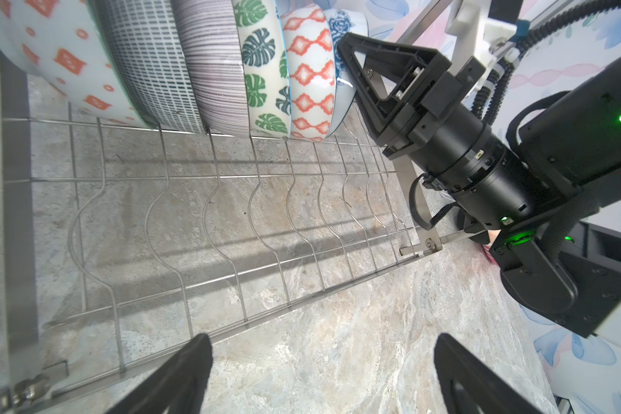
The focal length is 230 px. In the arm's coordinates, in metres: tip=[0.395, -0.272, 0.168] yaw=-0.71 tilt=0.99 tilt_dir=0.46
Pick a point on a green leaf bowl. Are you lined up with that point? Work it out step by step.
Green leaf bowl: pixel (262, 71)
Where the gripper would land if lowered vertically: (239, 333)
Error right in the image: about -0.033 m, after correcting for the viewing angle (in raw pixels, the point is right of the landing spot)
Error up in the image: about 0.166 m
Image right, in the arm's axes = (cos(yaw), sin(yaw)) = (cos(-0.71), sin(-0.71)) = (0.758, -0.652)
Image up, in the arm's axes = (-sin(yaw), cos(yaw)) = (0.652, 0.758)
Move = error right * image right + error up * image up = -0.033 * (0.758, -0.652) + 0.166 * (0.652, 0.758) = (0.083, 0.147) m
Target = tip + move = (0.395, -0.272) + (0.083, 0.147) = (0.478, -0.125) m
Length of the move = sqrt(0.083^2 + 0.147^2) = 0.169 m
Lined up (within 0.02 m)? 0.169 >= 0.02, so no
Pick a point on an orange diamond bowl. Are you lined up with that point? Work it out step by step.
Orange diamond bowl: pixel (308, 71)
Where the gripper would land if lowered vertically: (239, 333)
Error right in the image: about 0.003 m
Error up in the image: about 0.186 m
Image right, in the arm's axes = (cos(yaw), sin(yaw)) = (cos(-0.71), sin(-0.71)) = (0.758, -0.652)
Image up, in the arm's axes = (-sin(yaw), cos(yaw)) = (0.652, 0.758)
Move = error right * image right + error up * image up = 0.003 * (0.758, -0.652) + 0.186 * (0.652, 0.758) = (0.124, 0.139) m
Target = tip + move = (0.395, -0.272) + (0.124, 0.139) = (0.519, -0.133) m
Length of the move = sqrt(0.124^2 + 0.139^2) = 0.186 m
Lined up (within 0.02 m)? 0.186 >= 0.02, so no
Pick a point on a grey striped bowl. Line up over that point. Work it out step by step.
Grey striped bowl: pixel (211, 61)
Where the gripper would land if lowered vertically: (239, 333)
Error right in the image: about -0.066 m
Error up in the image: about 0.156 m
Image right, in the arm's axes = (cos(yaw), sin(yaw)) = (cos(-0.71), sin(-0.71)) = (0.758, -0.652)
Image up, in the arm's axes = (-sin(yaw), cos(yaw)) = (0.652, 0.758)
Move = error right * image right + error up * image up = -0.066 * (0.758, -0.652) + 0.156 * (0.652, 0.758) = (0.052, 0.161) m
Target = tip + move = (0.395, -0.272) + (0.052, 0.161) = (0.447, -0.111) m
Length of the move = sqrt(0.052^2 + 0.161^2) = 0.169 m
Lined up to begin with (within 0.02 m)? 0.169 >= 0.02, so no
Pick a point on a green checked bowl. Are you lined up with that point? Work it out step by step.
Green checked bowl: pixel (150, 68)
Where the gripper would land if lowered vertically: (239, 333)
Error right in the image: about -0.094 m
Error up in the image: about 0.138 m
Image right, in the arm's axes = (cos(yaw), sin(yaw)) = (cos(-0.71), sin(-0.71)) = (0.758, -0.652)
Image up, in the arm's axes = (-sin(yaw), cos(yaw)) = (0.652, 0.758)
Move = error right * image right + error up * image up = -0.094 * (0.758, -0.652) + 0.138 * (0.652, 0.758) = (0.019, 0.166) m
Target = tip + move = (0.395, -0.272) + (0.019, 0.166) = (0.414, -0.106) m
Length of the move = sqrt(0.019^2 + 0.166^2) = 0.167 m
Lined up (within 0.02 m)? 0.167 >= 0.02, so no
